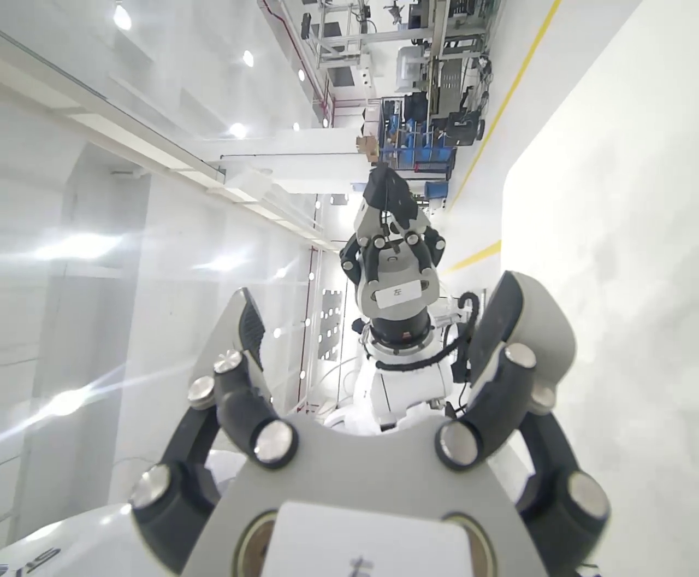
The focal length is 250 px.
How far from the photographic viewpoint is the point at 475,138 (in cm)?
345.6

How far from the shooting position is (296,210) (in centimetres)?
690.1

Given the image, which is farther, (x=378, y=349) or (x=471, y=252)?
(x=471, y=252)

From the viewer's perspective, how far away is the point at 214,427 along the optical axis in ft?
0.250

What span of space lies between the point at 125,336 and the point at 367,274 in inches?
213.96

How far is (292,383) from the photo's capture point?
6926 mm

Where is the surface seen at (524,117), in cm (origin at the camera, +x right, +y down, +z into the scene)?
(132.0, -130.4, 208.4)

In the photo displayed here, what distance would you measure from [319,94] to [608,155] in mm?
7642

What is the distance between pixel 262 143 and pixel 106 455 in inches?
242.57

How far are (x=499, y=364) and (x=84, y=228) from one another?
5.439 meters

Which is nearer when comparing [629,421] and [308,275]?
[629,421]

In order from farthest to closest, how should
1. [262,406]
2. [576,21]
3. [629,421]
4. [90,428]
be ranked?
[90,428], [576,21], [629,421], [262,406]

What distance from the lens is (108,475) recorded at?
11.466 ft

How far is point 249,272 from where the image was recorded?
596.7 centimetres

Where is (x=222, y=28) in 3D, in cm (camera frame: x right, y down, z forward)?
(-272.0, -444.3, 446.8)

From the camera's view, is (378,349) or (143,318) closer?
(378,349)

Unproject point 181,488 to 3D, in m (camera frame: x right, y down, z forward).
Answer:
(-0.047, 0.054, 0.061)

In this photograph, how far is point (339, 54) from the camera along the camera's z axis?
3.641 metres

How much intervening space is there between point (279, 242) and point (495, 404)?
725.6 cm

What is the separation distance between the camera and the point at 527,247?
0.466 metres

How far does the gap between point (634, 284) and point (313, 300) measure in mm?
7768

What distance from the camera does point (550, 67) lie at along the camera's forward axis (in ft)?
5.637

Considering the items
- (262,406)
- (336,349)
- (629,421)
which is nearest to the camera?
(262,406)
